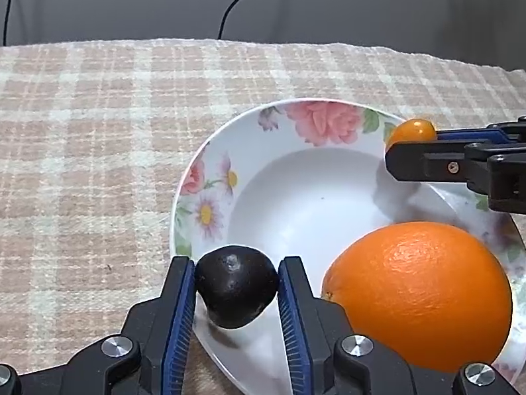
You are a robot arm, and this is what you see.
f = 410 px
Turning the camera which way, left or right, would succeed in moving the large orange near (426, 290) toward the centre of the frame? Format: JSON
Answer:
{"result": "right"}
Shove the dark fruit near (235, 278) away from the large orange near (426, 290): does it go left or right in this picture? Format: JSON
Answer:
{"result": "left"}
